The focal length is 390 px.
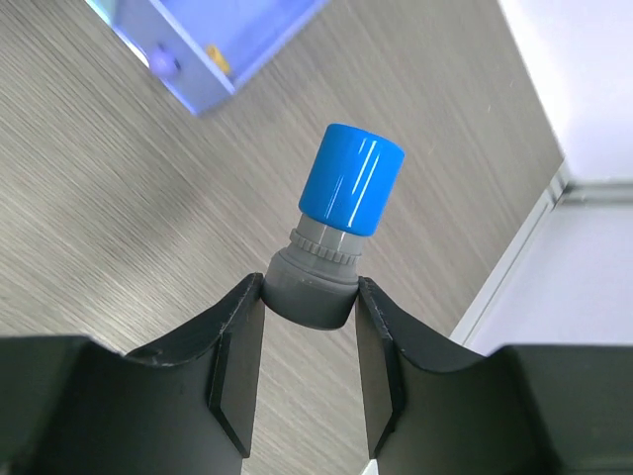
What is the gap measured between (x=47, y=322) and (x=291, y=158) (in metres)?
0.207

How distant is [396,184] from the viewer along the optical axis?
0.384m

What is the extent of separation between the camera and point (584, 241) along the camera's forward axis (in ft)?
1.749

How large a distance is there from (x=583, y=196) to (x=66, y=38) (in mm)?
649

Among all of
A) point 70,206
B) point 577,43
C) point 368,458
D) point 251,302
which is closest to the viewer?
point 251,302

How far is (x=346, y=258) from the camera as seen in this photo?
0.407 ft

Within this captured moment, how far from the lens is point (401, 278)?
395mm

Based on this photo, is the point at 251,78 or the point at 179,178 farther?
the point at 251,78

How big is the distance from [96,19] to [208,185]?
125mm

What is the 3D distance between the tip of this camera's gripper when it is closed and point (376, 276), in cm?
23.7

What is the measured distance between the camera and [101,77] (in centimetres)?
24.9

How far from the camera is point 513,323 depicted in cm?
51.4

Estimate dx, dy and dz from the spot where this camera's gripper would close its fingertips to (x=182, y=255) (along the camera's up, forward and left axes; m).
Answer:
(0.004, 0.133, 0.096)

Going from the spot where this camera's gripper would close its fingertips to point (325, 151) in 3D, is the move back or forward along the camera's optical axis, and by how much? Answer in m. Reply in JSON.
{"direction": "back", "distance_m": 0.027}

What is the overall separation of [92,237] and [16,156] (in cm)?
6.3

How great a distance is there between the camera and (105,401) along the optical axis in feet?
0.137

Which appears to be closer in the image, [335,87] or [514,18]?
[335,87]

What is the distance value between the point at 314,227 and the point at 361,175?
0.071ft

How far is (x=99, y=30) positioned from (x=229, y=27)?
88 mm

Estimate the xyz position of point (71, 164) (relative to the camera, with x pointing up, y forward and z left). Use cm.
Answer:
(4.6, 24.4, 15.7)

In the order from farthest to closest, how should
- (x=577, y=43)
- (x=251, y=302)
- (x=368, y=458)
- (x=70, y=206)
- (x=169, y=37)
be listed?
(x=577, y=43) → (x=368, y=458) → (x=70, y=206) → (x=169, y=37) → (x=251, y=302)

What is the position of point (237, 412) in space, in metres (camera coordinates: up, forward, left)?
(-0.042, 0.092, 0.019)

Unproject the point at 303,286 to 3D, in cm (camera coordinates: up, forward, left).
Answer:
(-1.5, 12.1, 0.5)

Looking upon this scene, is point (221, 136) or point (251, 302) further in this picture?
point (221, 136)

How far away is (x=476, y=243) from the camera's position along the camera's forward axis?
45.4cm

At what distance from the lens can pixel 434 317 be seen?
1.396 ft

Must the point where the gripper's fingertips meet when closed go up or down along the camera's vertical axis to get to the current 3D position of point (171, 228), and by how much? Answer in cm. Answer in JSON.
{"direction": "up", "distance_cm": 2.5}
